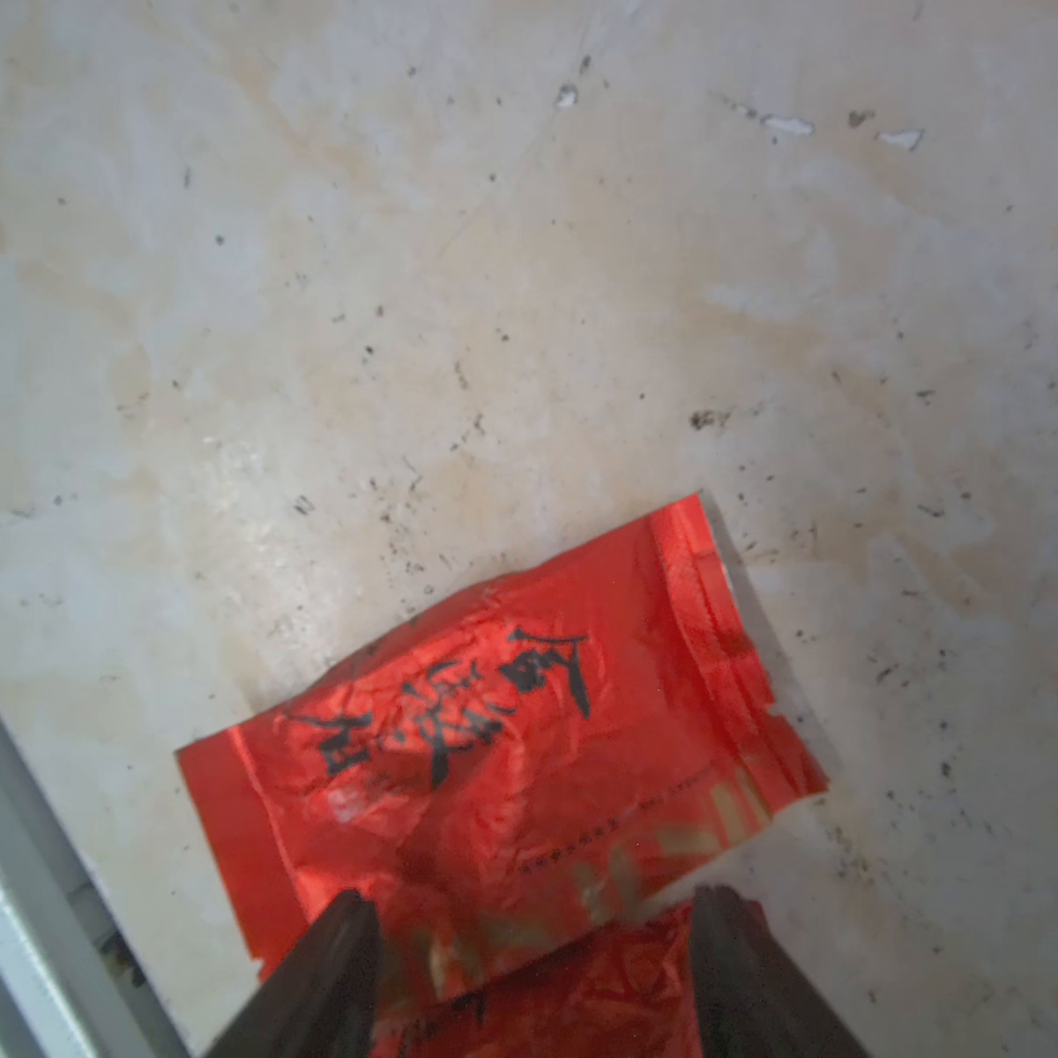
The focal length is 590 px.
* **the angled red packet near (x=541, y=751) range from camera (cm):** 9.5
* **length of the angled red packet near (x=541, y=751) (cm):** 9.7
